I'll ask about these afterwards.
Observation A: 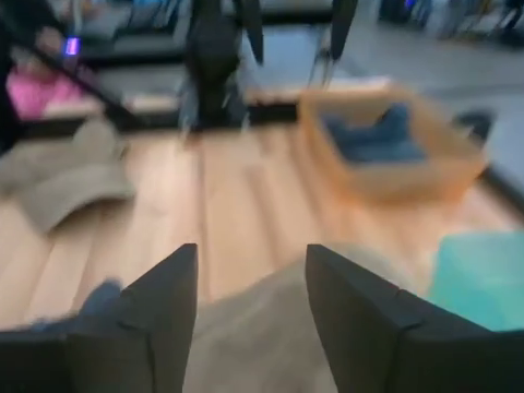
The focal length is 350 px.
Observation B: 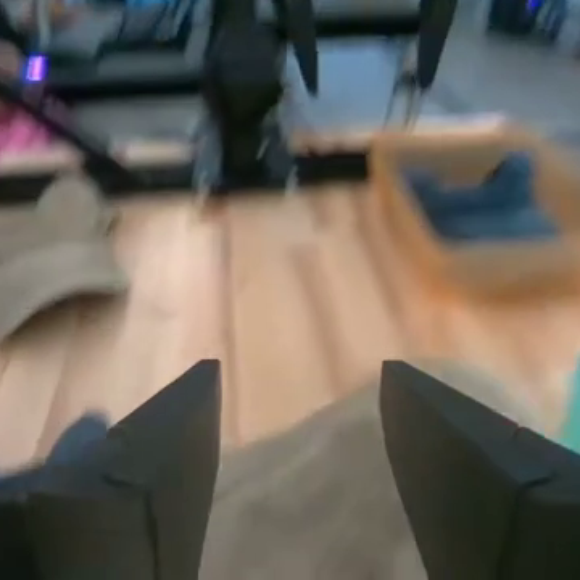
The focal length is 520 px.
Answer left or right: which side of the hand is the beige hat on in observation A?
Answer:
Left
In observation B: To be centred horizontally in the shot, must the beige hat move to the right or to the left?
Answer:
Right
